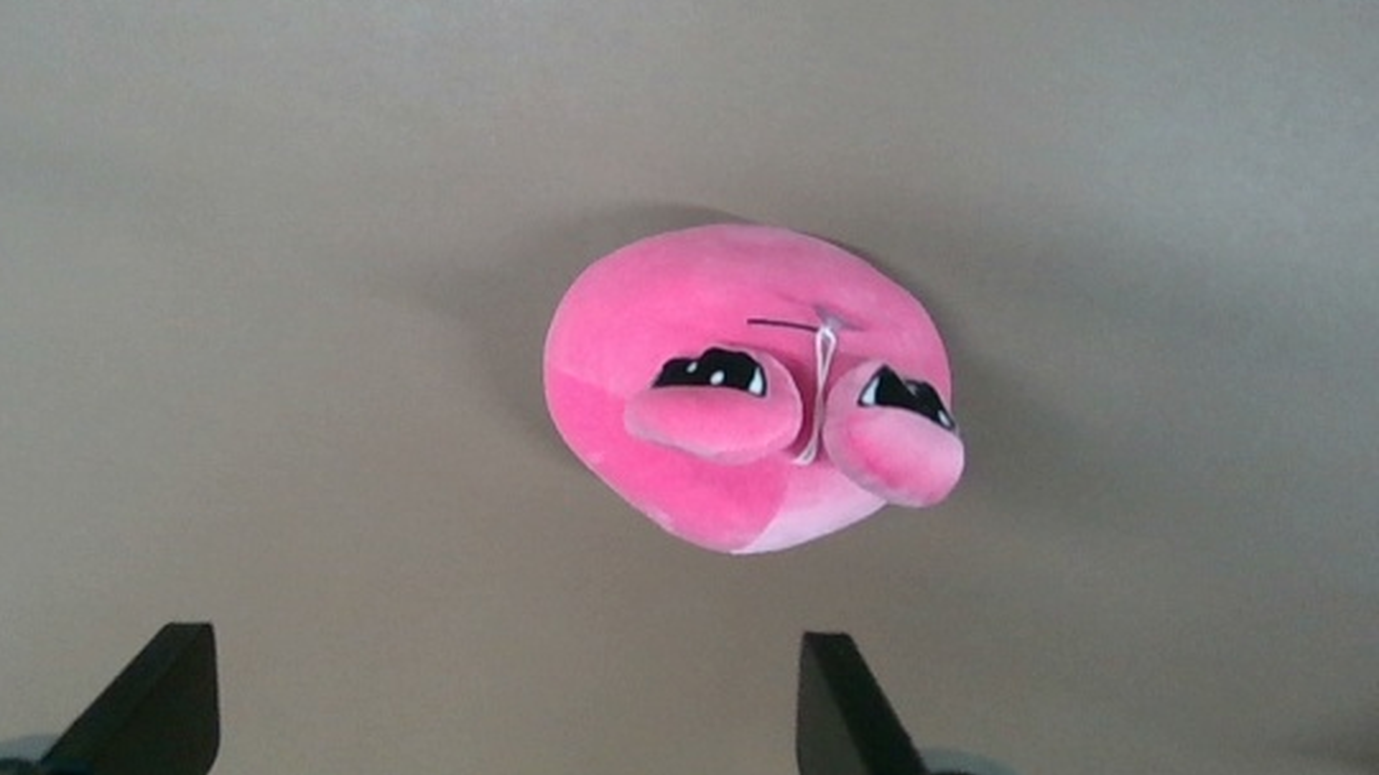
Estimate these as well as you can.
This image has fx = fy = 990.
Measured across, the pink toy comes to 6.9 in.
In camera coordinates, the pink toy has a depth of 13.9 in.
